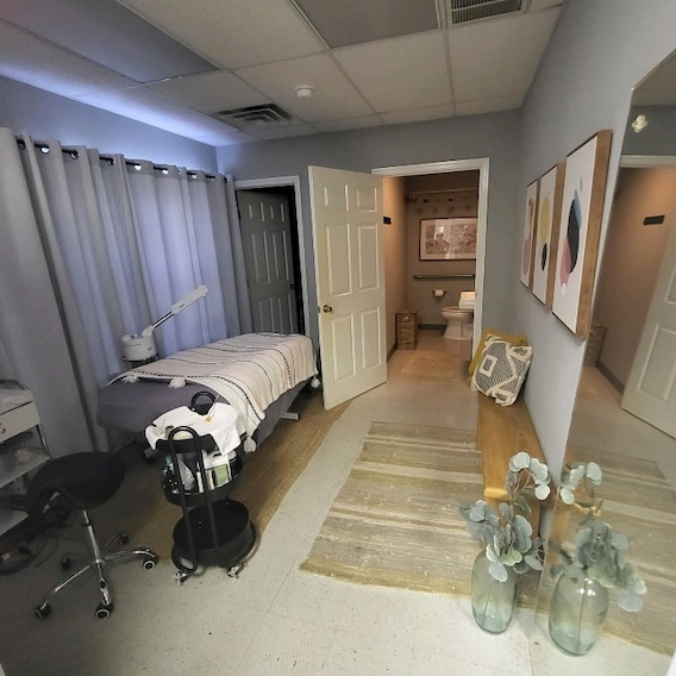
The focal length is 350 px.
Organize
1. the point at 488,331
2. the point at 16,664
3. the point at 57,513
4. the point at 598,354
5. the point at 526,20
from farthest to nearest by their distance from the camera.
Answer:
the point at 488,331, the point at 57,513, the point at 526,20, the point at 16,664, the point at 598,354

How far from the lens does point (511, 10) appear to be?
5.33ft

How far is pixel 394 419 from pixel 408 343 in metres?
2.02

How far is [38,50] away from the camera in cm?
188

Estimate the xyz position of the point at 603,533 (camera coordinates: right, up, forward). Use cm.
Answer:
(76, -56, 96)

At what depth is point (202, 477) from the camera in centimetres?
149

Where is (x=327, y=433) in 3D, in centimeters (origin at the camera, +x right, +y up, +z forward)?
(-7, -77, 280)

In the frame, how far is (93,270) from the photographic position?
245cm

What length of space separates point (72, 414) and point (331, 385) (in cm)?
184

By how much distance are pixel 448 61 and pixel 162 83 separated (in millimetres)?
1752

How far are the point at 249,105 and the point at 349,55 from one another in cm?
100

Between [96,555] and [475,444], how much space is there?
2.25 meters

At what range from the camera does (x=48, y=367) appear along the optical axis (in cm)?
215

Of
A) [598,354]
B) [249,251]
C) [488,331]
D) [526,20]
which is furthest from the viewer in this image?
[249,251]

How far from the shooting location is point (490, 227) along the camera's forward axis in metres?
3.20

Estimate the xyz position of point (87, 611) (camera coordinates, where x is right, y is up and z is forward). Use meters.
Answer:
(-1.06, -1.16, 1.52)

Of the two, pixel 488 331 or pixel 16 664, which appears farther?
pixel 488 331

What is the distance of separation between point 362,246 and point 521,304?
1464mm

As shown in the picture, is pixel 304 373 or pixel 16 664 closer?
pixel 16 664

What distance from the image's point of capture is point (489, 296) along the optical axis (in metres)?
3.34

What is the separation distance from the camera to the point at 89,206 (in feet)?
7.86

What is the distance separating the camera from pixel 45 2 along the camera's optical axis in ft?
5.01

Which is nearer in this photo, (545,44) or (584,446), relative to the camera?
(584,446)
